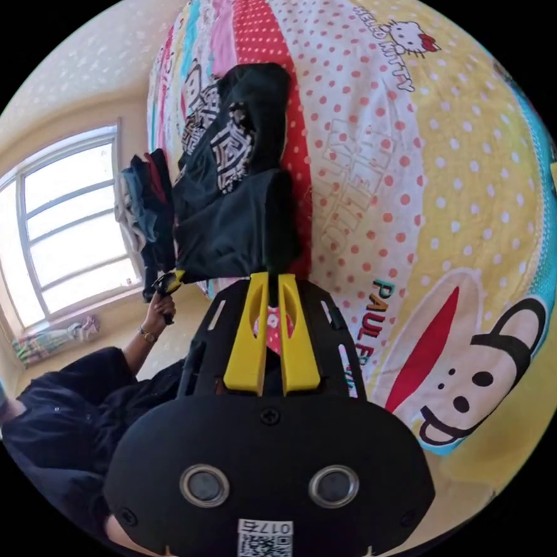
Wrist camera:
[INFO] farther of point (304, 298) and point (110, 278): Point (110, 278)
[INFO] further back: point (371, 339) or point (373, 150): Point (371, 339)
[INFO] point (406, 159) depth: 84 millimetres
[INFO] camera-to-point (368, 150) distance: 101 millimetres
